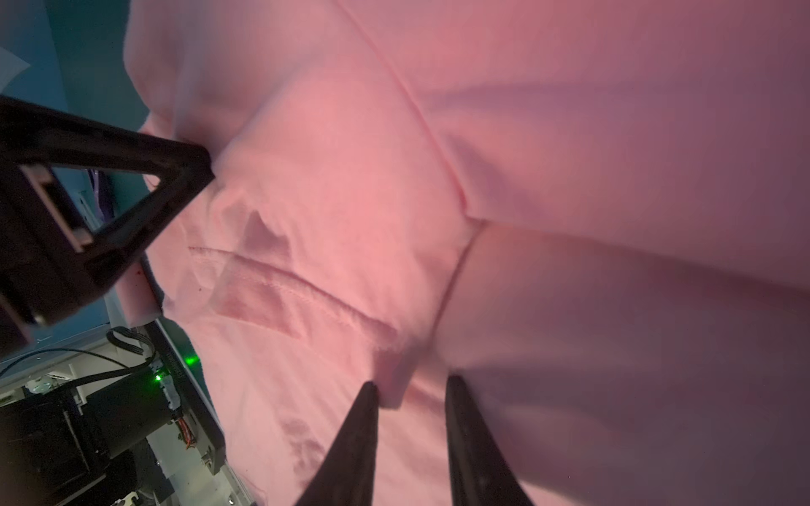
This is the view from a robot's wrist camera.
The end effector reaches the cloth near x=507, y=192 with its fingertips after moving 2.4 centimetres to the right, 6.7 centimetres up and 0.0 centimetres back.
